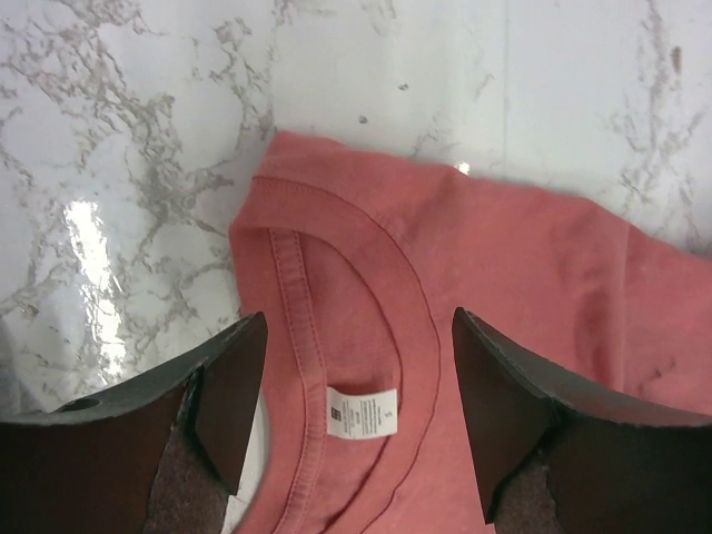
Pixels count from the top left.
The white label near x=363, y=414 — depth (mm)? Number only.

194

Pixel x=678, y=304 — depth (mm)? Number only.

248

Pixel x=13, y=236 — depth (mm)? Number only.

145

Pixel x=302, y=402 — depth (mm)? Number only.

193

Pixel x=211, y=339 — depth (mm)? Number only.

117

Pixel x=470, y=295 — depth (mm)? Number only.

216

